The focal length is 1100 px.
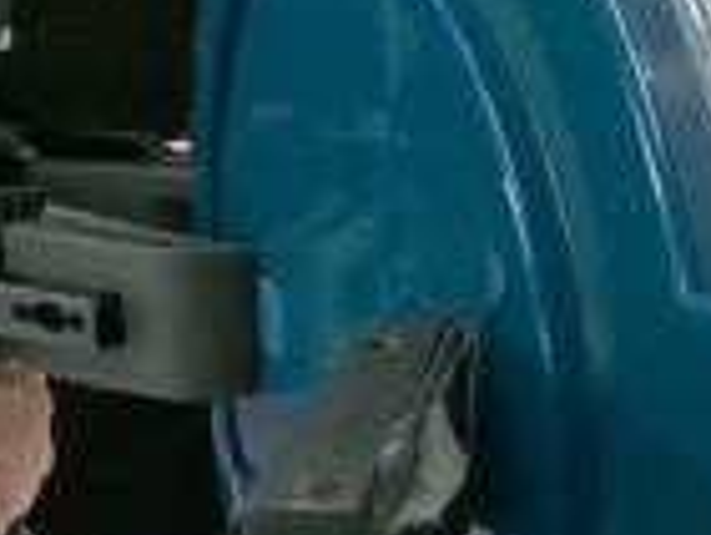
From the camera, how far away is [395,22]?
0.373 ft

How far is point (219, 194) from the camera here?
207 millimetres

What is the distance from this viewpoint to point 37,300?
17.6 cm

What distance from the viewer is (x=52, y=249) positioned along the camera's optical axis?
178mm

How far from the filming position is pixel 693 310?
0.219ft

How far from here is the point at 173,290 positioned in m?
0.169

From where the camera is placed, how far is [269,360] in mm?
183

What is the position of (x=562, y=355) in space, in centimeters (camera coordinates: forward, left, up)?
(8.1, -1.5, -0.7)

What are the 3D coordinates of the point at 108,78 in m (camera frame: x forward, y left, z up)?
(1.223, 0.238, 0.190)

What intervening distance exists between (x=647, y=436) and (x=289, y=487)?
2.4cm

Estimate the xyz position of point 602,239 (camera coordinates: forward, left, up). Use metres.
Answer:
(0.077, -0.018, 0.002)

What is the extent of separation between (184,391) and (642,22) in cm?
11.3

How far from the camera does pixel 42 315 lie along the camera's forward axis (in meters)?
0.178

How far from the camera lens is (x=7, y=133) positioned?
0.831 feet
